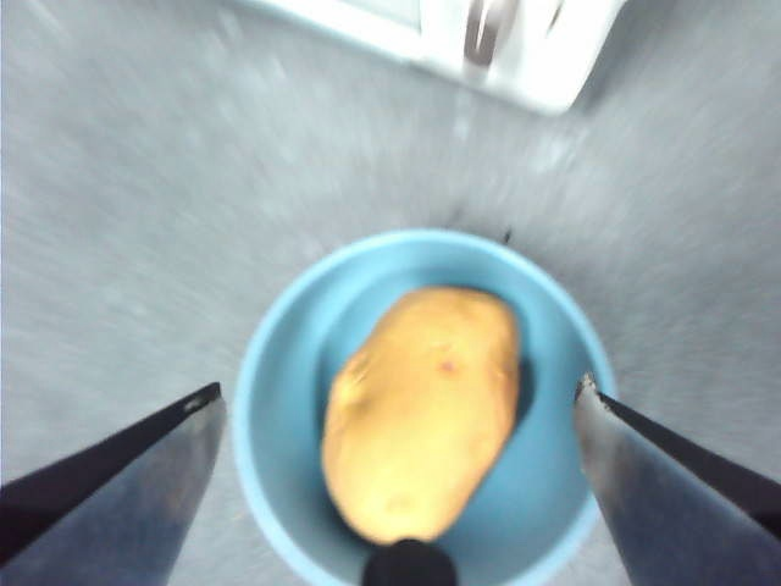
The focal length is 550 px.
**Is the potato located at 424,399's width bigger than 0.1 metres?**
no

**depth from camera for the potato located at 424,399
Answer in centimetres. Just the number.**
17.7

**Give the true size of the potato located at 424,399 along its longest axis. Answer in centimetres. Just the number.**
9.3

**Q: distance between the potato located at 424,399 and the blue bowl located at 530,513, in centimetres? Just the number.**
5.9

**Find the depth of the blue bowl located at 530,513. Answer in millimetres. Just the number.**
193

